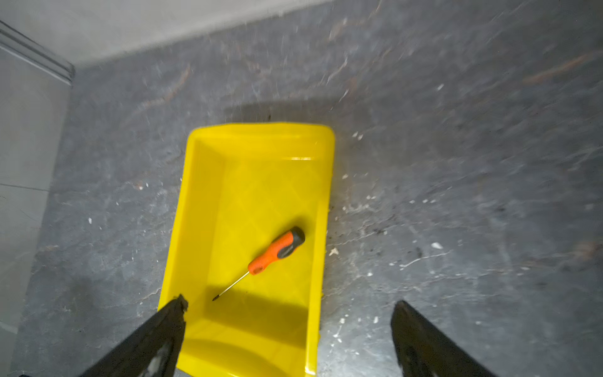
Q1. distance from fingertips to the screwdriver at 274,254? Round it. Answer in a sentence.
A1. The fingertips are 0.17m from the screwdriver at 274,254.

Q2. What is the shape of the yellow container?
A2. The yellow container is rectangular with rounded corners.

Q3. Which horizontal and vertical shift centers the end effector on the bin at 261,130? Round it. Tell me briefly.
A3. 0.03m to the left and 0.03m up, roughly.

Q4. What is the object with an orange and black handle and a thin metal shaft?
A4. A screwdriver.

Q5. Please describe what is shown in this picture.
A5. A yellow bin containing an orange and black screwdriver rests on a dark grey, marble-patterned surface, with two dark gripper fingers visible at the lower edge.

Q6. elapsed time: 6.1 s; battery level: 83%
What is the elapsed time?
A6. The elapsed time is 6.1 seconds.

